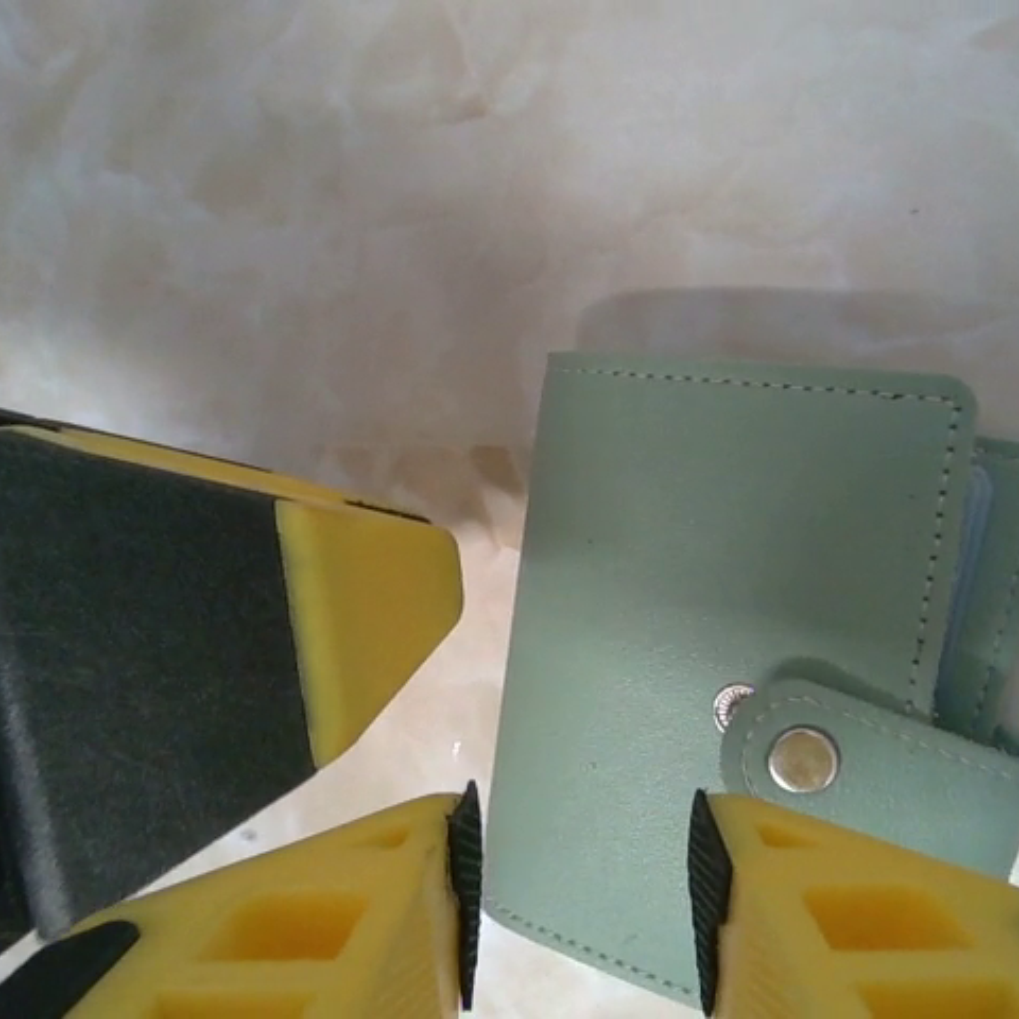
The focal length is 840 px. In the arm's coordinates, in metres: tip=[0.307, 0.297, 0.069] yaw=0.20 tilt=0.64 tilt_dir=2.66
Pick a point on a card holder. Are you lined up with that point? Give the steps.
Card holder: at (731, 640)
Going straight down, the gripper lands at: (712, 736)
Gap right in the image ≈ 0.002 m
Gap up in the image ≈ 0.014 m
Image right, in the arm's axes = (cos(yaw), sin(yaw)) = (cos(0.20), sin(0.20)) = (0.980, 0.199)
Image up, in the arm's axes = (-sin(yaw), cos(yaw)) = (-0.199, 0.980)
Move = gap right × image right + gap up × image up = 0.002 × (0.980, 0.199) + 0.014 × (-0.199, 0.980) = (-0.001, 0.014) m
New position = tip + move = (0.307, 0.297) + (-0.001, 0.014) = (0.306, 0.311) m
Length of the move = √((-0.001)² + 0.014²) = 0.014 m
Lined up (within 0.02 m)? 0.014 < 0.02, so yes
